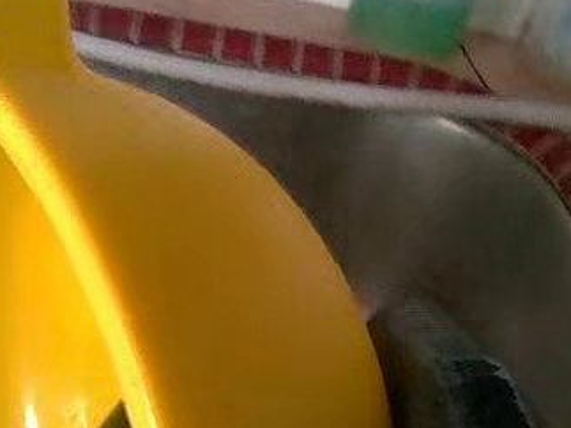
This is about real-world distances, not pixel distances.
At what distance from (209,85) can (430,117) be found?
104 millimetres

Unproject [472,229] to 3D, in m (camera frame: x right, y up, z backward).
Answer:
(0.089, -0.008, -0.343)

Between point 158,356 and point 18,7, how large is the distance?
49mm

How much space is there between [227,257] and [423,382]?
0.024 metres

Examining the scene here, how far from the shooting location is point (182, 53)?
1.085 ft

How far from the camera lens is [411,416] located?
0.236 ft

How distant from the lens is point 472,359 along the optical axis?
0.075m

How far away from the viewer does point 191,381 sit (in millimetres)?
57

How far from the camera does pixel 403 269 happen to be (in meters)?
0.370

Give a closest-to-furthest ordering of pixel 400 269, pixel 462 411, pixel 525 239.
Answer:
pixel 462 411
pixel 525 239
pixel 400 269

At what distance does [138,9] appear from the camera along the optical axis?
13.53 inches

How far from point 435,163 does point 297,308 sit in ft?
0.941

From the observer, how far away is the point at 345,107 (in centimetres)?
33.5

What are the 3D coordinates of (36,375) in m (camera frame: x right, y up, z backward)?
(-0.061, -0.039, -0.165)

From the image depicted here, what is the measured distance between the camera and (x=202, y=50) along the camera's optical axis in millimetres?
333

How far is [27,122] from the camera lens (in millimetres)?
66

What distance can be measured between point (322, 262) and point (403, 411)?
1.9 centimetres

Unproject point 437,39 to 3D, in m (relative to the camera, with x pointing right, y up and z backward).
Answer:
(0.074, 0.085, -0.363)

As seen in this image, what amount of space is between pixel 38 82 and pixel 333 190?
28.8cm

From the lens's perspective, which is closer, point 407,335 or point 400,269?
point 407,335

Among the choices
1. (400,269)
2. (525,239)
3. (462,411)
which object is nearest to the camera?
(462,411)

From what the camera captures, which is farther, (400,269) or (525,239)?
(400,269)

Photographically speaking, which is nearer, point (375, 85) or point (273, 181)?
point (273, 181)
